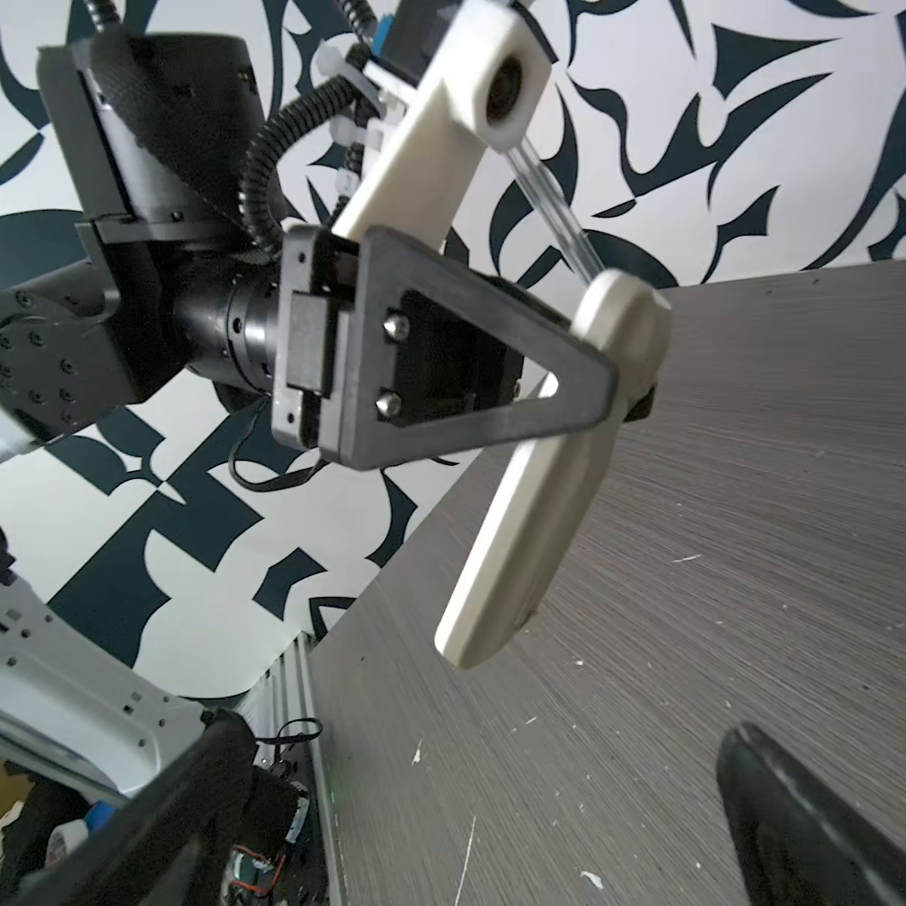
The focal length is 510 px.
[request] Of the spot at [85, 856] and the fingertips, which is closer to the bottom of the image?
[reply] The spot at [85, 856]
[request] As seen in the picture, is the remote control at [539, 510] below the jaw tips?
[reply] No
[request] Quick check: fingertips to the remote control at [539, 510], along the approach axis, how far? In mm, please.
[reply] 70 millimeters
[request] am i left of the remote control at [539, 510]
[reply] Yes
